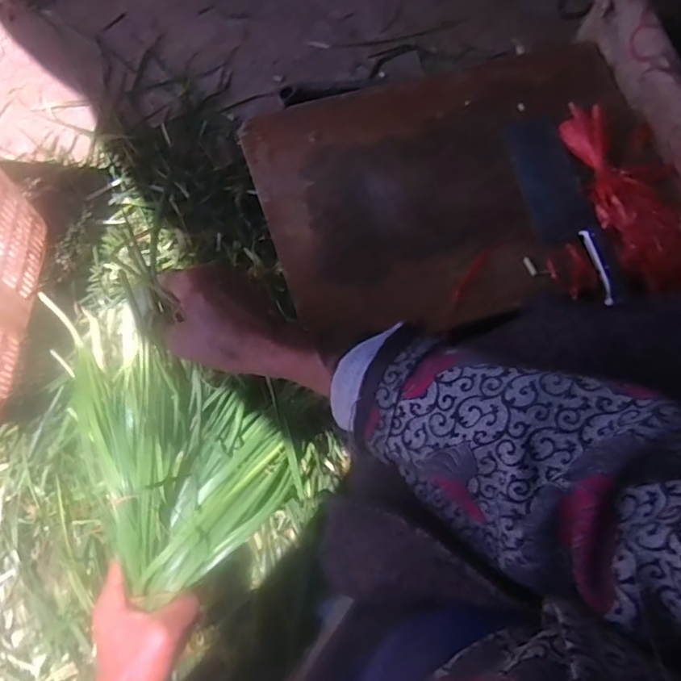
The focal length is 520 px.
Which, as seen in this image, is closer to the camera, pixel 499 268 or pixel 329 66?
pixel 499 268

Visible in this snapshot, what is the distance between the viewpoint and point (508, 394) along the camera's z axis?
0.309 m

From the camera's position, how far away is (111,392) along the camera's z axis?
44.6 centimetres

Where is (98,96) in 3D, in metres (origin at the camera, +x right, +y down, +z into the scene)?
(-0.497, -0.501, 1.065)

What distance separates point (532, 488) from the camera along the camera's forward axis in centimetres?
29.6

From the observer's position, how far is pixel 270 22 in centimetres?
116.3

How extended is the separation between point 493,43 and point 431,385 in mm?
1034

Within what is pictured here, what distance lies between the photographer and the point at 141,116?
3.468 feet

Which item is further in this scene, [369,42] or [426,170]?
[369,42]

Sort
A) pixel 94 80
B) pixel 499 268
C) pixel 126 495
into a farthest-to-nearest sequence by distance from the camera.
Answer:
pixel 94 80, pixel 499 268, pixel 126 495

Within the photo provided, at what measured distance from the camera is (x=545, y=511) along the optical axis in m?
0.277

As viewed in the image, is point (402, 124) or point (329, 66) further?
point (329, 66)

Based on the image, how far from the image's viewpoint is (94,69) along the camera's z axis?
1.094 m

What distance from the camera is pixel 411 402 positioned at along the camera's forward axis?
33.7 cm

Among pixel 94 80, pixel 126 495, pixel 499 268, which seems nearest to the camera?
pixel 126 495

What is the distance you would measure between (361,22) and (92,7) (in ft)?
2.028

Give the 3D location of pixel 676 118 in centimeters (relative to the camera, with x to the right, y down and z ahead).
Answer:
(41.2, -27.2, 63.6)

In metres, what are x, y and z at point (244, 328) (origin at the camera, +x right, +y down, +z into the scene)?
(-0.073, -0.009, 0.394)

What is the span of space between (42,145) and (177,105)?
27.3 centimetres

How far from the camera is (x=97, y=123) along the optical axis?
1041 mm

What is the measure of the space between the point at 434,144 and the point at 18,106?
88.8 centimetres

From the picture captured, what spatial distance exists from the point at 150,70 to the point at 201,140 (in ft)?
0.752

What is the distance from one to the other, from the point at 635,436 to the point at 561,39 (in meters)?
0.935
